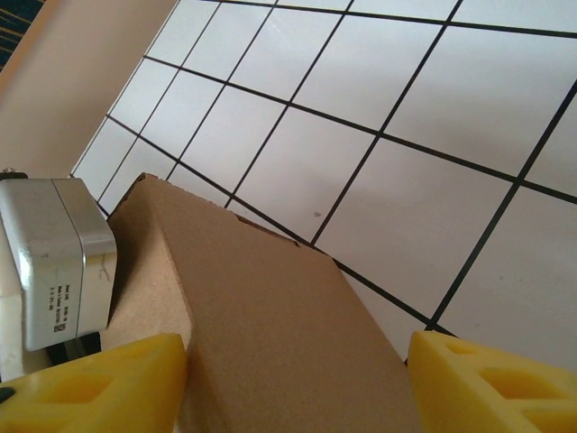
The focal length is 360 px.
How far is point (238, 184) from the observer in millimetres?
330

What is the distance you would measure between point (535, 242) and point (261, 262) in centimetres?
15.5

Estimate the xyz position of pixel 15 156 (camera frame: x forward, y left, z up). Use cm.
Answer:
(49.4, 38.2, 8.9)

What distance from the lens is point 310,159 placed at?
0.972ft

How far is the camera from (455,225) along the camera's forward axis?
0.222 metres

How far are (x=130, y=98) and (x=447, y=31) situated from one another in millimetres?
405

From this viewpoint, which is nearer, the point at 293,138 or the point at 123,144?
the point at 293,138

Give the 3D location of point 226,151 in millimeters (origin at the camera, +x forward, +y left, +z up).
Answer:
(353, 61, 69)

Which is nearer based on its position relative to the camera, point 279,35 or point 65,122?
point 279,35

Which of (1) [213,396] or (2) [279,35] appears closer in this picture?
(1) [213,396]

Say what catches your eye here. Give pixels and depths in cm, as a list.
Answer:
- grey metal block (59, 257): 10.3 cm

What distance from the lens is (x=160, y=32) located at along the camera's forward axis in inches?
20.00

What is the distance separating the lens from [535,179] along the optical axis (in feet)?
0.680

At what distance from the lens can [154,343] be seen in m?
0.083

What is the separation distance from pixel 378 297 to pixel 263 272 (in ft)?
0.351

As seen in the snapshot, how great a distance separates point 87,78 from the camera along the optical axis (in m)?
0.514

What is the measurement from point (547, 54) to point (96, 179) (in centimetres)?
48.5

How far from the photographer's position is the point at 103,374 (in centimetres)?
7.0
